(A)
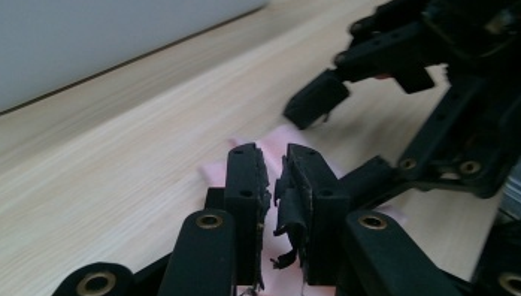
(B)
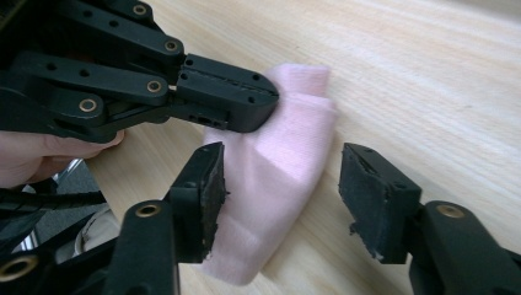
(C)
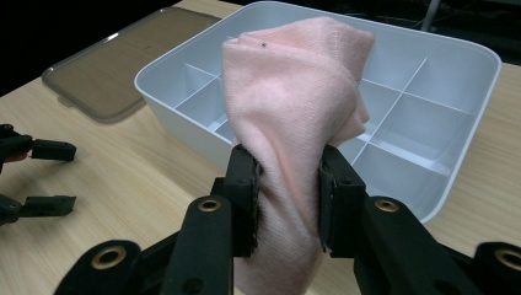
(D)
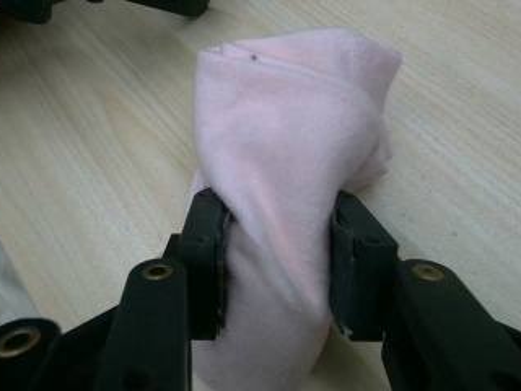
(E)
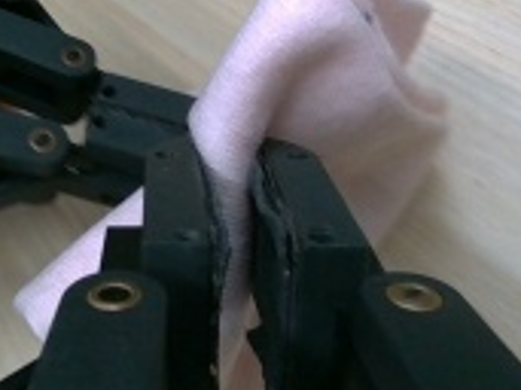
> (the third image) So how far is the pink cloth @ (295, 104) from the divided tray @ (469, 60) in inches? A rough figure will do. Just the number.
11
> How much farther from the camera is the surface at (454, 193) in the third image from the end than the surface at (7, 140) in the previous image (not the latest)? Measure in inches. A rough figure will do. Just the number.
4
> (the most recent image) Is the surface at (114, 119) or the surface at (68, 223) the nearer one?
surface at (114, 119)
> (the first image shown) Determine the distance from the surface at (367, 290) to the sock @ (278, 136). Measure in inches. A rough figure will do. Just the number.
6
